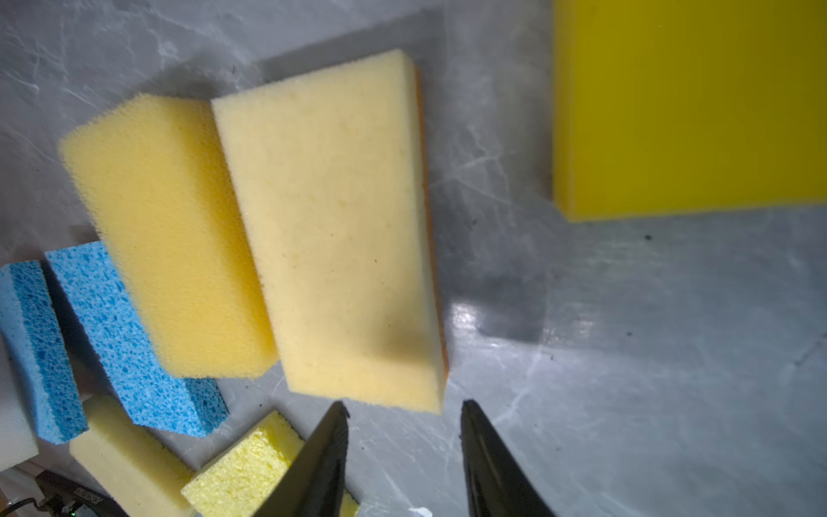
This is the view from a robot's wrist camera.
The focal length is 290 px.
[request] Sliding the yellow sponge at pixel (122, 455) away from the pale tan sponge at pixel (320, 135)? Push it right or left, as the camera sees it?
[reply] left
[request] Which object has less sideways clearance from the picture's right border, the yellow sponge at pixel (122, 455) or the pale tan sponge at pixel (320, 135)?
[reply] the pale tan sponge
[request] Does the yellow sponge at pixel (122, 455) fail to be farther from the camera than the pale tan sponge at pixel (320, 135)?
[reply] no
